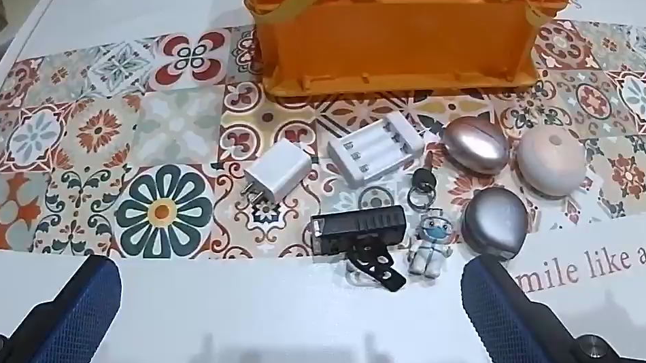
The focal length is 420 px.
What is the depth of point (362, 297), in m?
0.297
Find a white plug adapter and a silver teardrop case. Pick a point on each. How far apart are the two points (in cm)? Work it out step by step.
White plug adapter: pixel (277, 170), depth ≈ 34.3 cm
Silver teardrop case: pixel (495, 223), depth ≈ 29.3 cm
Gap across the image ≈ 17.4 cm
Depth gap = 34.3 - 29.3 = 5.0 cm
Total distance = sqrt(gap across the image^2 + depth gap^2) = sqrt(17.4^2 + 5.0^2) = 18.1 cm
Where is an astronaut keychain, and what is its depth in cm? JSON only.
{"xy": [430, 250], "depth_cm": 29.4}
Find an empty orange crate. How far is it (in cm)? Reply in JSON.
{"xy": [405, 32], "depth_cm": 35.5}
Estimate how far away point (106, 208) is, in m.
0.361
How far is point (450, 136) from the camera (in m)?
0.349
